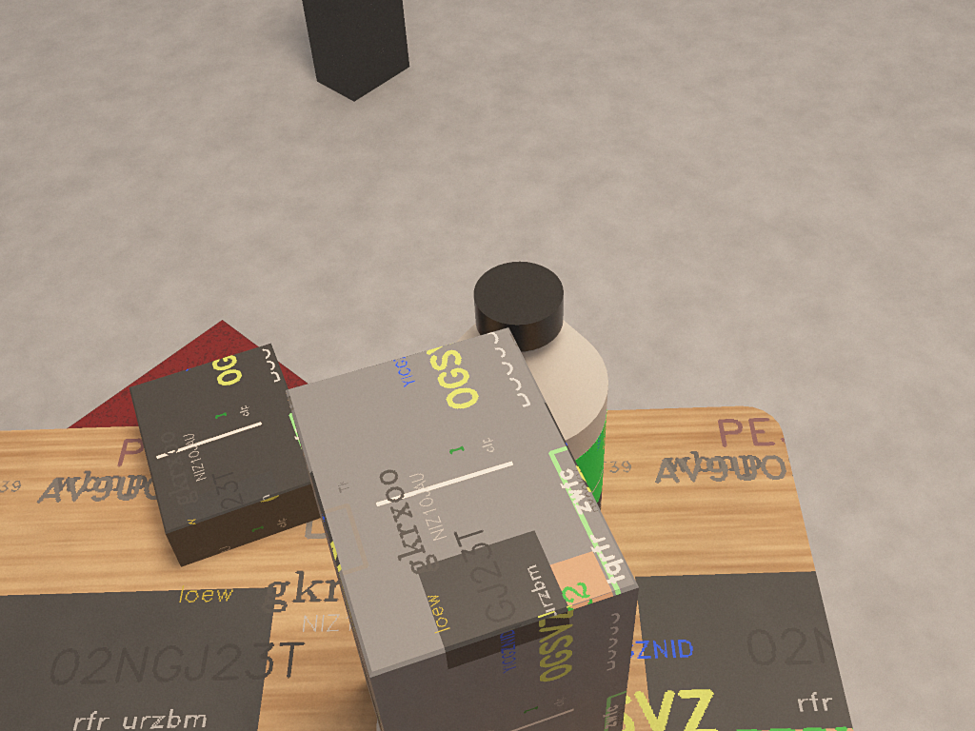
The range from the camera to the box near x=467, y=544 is 0.27 meters.
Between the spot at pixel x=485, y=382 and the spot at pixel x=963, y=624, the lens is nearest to the spot at pixel x=485, y=382.
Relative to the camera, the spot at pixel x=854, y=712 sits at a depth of 1.16 meters.
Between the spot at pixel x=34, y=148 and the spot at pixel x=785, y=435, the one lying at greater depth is the spot at pixel x=34, y=148.
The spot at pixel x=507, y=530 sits 0.27 meters from the camera.
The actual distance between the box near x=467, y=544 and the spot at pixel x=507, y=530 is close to 0.01 meters.
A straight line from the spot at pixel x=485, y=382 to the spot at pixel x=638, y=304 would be 1.30 meters long.
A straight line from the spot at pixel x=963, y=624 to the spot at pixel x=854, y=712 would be 0.17 meters long.
